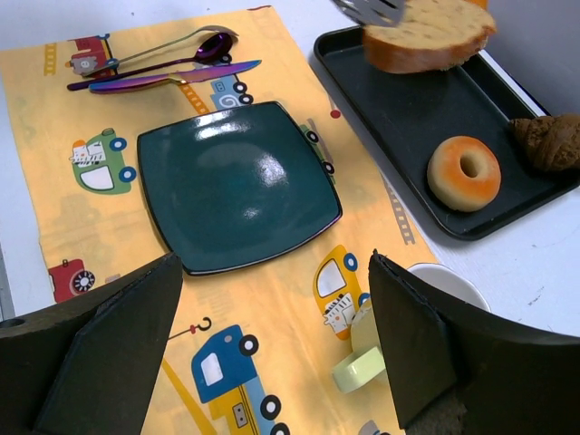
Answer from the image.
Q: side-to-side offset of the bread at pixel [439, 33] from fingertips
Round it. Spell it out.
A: Five inches to the right.
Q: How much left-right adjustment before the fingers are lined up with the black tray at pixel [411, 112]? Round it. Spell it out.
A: Seven inches to the right.
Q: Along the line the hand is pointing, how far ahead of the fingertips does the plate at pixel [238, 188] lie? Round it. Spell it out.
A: Seven inches.
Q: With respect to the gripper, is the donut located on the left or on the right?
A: Right.
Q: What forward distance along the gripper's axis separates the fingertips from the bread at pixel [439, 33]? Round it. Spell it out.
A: Nine inches.
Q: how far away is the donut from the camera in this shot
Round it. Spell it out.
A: Sixteen inches.
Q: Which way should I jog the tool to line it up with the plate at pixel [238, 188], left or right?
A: Left.
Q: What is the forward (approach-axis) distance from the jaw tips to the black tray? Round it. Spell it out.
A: Thirteen inches.
